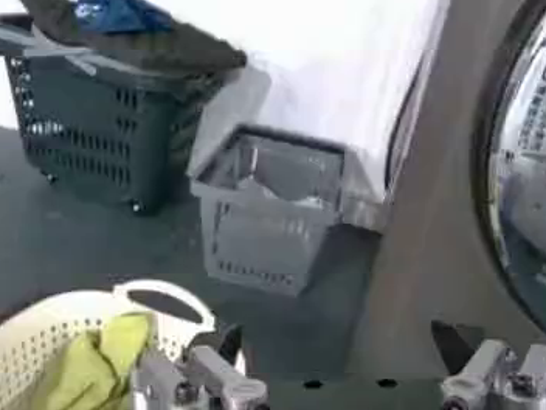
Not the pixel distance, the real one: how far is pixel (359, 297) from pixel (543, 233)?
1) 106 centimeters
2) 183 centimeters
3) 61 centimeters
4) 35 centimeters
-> 3
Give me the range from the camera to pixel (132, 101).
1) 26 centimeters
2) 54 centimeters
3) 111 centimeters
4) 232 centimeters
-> 3
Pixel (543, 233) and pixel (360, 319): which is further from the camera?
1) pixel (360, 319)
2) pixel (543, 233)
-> 1
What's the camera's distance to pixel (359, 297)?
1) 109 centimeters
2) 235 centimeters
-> 1
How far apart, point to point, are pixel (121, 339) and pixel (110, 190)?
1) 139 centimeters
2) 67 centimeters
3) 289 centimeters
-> 2
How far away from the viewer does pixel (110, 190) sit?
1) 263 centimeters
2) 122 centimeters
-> 2
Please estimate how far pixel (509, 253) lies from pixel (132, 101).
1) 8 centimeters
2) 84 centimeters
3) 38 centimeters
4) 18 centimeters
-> 2
